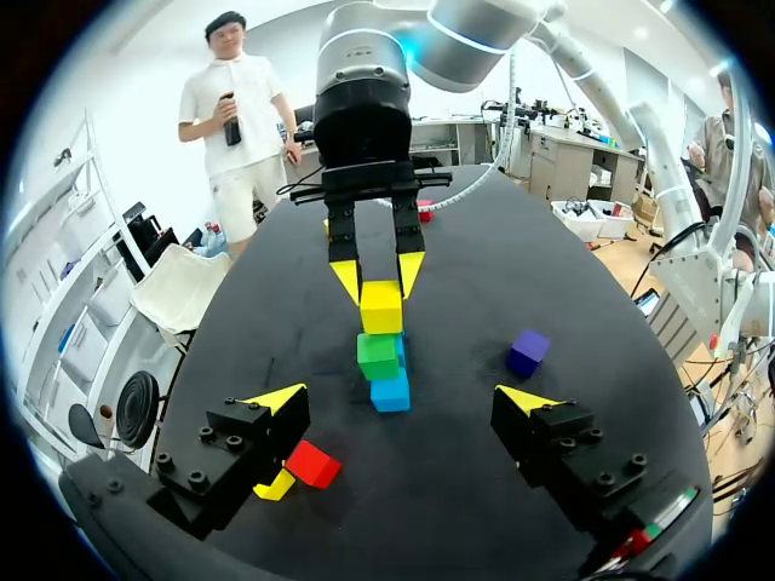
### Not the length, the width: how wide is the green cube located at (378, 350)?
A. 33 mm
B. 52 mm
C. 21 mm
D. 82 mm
A

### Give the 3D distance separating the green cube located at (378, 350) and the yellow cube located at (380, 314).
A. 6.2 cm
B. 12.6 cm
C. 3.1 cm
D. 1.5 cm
C

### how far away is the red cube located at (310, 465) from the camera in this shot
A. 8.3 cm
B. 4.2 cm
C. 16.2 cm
C

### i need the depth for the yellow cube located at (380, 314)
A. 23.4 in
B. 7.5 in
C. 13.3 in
B

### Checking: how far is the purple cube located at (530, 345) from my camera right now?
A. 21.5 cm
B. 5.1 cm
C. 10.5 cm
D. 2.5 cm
A

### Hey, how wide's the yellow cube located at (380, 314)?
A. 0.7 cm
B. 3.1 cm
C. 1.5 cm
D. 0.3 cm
B

